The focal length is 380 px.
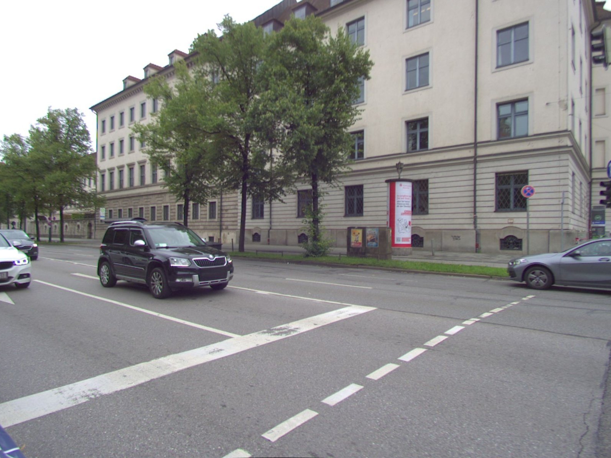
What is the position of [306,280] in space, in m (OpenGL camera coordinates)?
(0.03, -1.60, -12.14)

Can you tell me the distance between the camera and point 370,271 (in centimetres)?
1656

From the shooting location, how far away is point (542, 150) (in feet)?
69.9

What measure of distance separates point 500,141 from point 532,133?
154 centimetres

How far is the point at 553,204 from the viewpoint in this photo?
21.1 m

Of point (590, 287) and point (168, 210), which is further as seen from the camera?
point (168, 210)

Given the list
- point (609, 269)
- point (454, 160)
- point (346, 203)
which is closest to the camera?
point (609, 269)

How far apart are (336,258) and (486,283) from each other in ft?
28.6

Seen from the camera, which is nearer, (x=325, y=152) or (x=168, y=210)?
(x=325, y=152)

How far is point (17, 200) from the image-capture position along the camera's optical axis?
5121 cm

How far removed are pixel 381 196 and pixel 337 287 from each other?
59.1ft

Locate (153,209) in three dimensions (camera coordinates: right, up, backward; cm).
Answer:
(-1921, 243, -4700)

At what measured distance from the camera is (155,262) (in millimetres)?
8088

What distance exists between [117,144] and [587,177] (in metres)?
54.2

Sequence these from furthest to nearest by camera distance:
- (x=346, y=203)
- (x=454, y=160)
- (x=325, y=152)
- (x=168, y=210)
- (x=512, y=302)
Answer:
(x=168, y=210), (x=346, y=203), (x=454, y=160), (x=325, y=152), (x=512, y=302)

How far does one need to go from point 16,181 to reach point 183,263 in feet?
170

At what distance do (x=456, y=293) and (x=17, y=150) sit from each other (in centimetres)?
5509

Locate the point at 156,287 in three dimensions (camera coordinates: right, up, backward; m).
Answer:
(-3.24, -1.25, -8.10)

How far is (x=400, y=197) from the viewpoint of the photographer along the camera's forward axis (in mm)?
21426

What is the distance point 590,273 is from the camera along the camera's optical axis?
10201 millimetres

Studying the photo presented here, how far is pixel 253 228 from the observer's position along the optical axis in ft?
116

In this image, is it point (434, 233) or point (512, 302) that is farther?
point (434, 233)

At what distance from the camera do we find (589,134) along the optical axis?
107 feet
